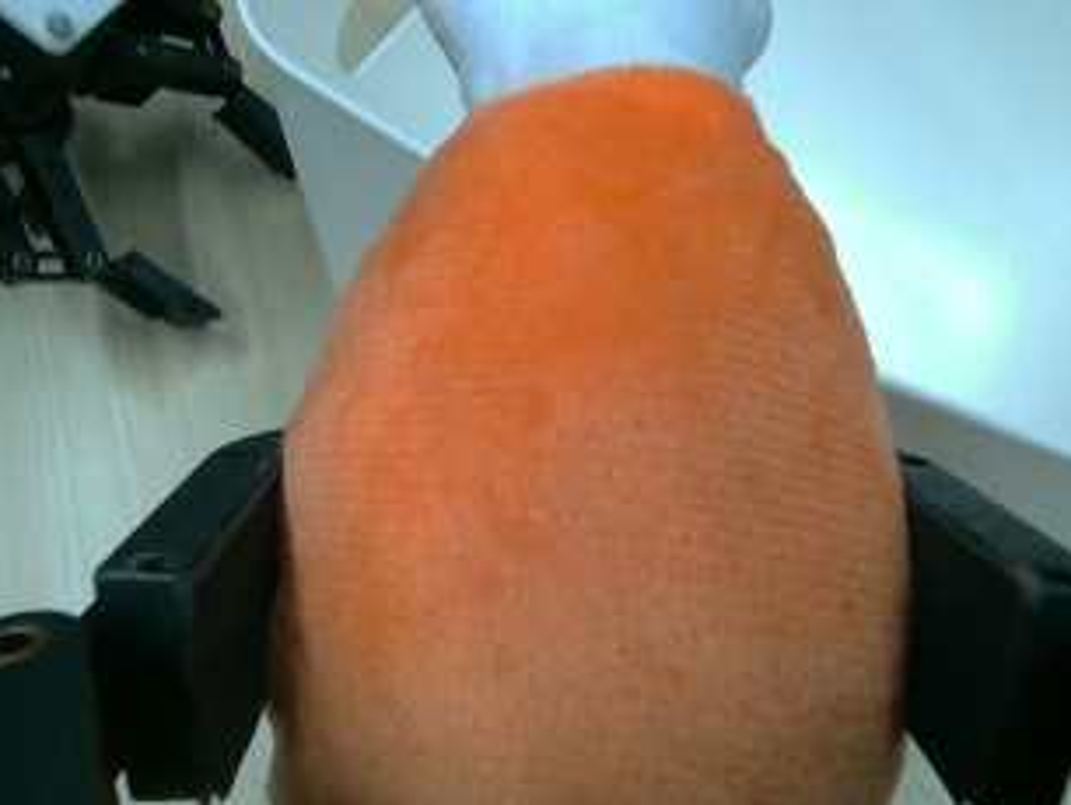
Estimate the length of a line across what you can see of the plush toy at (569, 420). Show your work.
Actual size ≈ 6.1 cm
Edges: (295, 420), (883, 420)
Size in the image = 883 − 295 = 588 px
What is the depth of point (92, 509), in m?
0.276
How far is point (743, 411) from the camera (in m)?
0.069
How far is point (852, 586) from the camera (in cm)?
7.1
